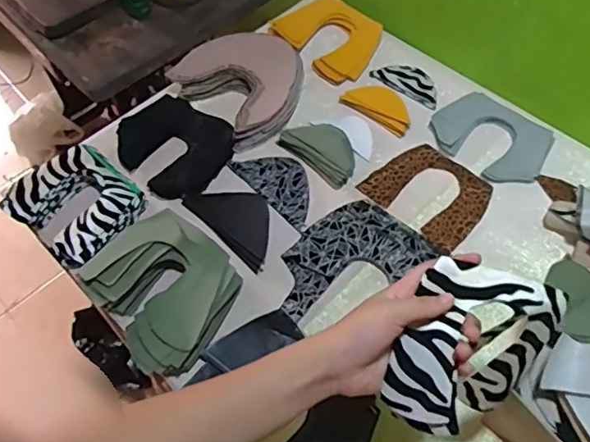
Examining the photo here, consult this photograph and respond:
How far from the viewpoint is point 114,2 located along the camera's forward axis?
0.983 meters

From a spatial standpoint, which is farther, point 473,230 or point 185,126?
point 185,126

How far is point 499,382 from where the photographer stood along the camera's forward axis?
0.479 metres

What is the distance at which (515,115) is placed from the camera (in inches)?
30.44

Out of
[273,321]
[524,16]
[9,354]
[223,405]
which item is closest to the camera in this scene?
[223,405]

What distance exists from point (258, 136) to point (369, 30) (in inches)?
10.43

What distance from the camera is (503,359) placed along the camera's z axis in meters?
0.459

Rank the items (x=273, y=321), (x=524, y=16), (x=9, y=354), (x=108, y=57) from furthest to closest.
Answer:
(x=9, y=354) > (x=108, y=57) > (x=524, y=16) > (x=273, y=321)

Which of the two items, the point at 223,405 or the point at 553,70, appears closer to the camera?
the point at 223,405

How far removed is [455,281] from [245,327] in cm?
27.0

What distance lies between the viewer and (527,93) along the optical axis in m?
0.776

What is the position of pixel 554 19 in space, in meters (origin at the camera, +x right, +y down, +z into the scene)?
(0.318, -0.248, 0.678)

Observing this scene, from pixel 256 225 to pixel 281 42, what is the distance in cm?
31.4

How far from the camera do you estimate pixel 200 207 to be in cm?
75.0

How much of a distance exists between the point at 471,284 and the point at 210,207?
40.4cm

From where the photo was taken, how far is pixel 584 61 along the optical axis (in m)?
0.688

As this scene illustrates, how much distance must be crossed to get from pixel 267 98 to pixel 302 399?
19.09 inches

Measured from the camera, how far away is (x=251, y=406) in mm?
421

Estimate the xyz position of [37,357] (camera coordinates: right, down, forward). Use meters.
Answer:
(-0.621, 0.328, 1.365)

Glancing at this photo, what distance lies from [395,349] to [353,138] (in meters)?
0.391

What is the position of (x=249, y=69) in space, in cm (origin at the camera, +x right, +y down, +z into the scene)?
(-6.9, -22.9, 82.9)

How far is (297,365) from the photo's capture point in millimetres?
426

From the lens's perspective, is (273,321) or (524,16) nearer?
(273,321)
